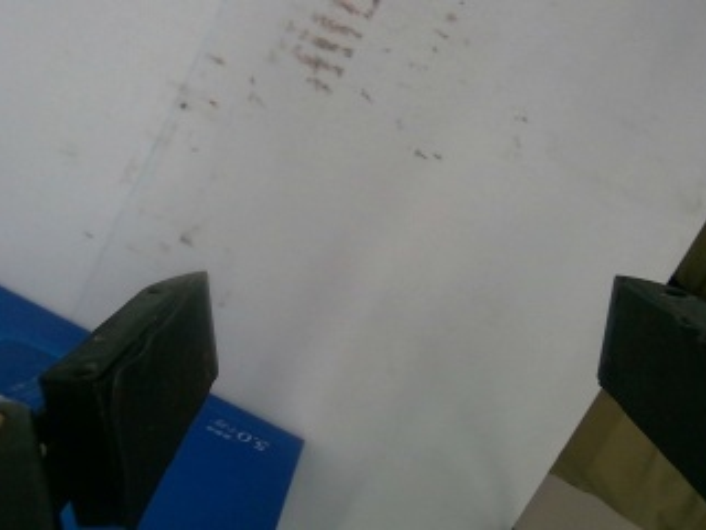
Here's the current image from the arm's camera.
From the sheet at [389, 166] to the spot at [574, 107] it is 10.9 cm.
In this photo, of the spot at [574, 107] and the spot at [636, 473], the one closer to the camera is the spot at [574, 107].
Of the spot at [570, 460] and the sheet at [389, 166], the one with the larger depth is the spot at [570, 460].
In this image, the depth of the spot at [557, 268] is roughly 27.5 cm.
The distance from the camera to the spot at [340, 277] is 28.0 cm.
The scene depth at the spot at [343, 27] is 26.7 cm.
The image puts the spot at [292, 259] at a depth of 28.0 cm.
